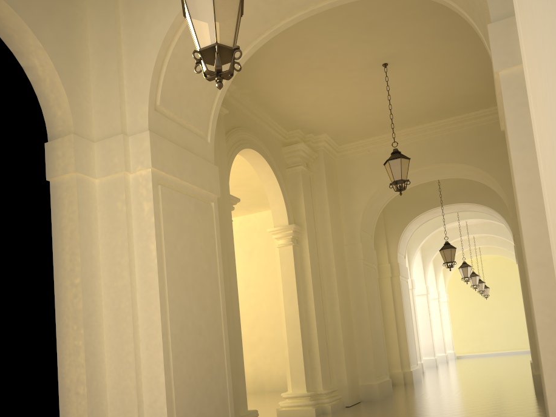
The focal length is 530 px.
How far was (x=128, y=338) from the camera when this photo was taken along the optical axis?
5.59 meters

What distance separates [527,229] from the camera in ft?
14.0

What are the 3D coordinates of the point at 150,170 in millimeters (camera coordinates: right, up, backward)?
(-1410, 405, -6027)

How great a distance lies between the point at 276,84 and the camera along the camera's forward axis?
1086 centimetres

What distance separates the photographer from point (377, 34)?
376 inches

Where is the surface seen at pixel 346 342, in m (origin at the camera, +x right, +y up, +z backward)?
(1.67, -3.24, -12.56)

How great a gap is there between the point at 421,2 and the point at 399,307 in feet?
35.4

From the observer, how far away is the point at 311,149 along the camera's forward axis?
13145mm

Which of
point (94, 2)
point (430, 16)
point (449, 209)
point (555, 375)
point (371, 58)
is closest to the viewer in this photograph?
point (555, 375)

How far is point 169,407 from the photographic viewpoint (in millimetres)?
5377

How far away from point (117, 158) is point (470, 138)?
954 cm

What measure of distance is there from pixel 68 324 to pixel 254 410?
13.9 ft

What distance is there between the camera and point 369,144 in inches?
551

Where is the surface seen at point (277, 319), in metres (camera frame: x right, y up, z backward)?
(-0.03, -4.04, -19.05)

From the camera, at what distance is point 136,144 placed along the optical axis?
6.14 meters

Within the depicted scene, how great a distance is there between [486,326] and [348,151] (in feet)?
89.3

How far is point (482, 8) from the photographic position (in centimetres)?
536

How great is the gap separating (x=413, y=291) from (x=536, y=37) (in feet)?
73.4

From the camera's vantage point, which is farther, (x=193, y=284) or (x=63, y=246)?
(x=193, y=284)

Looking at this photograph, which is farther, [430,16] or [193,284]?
[430,16]

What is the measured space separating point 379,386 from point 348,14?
27.7 ft

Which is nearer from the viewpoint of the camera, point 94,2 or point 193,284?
point 193,284

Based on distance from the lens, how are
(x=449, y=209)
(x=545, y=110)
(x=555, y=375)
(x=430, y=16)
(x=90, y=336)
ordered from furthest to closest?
1. (x=449, y=209)
2. (x=430, y=16)
3. (x=90, y=336)
4. (x=555, y=375)
5. (x=545, y=110)
